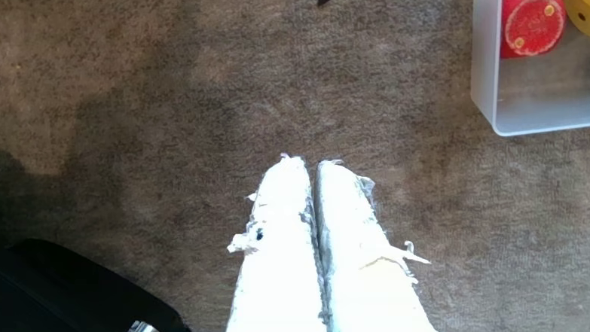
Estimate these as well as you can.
Query: I want to know how far the surface at (151, 199) is from the camera.
Options: 0.484 m | 0.249 m
Result: 0.484 m
Query: Say the depth of the surface at (84, 328).
Options: 0.309 m | 0.459 m | 1.014 m | 0.682 m
Result: 0.309 m
Query: Is it the case that the surface at (540, 120) is closer to the camera than the surface at (506, 160)?
Options: Yes | No
Result: Yes
Query: How far back from the lens is the red die at (532, 22)?
Options: 0.390 m | 0.207 m
Result: 0.390 m
Query: Is the gap between the camera and the surface at (432, 281) smaller than 0.3 m?
Options: No | Yes
Result: No
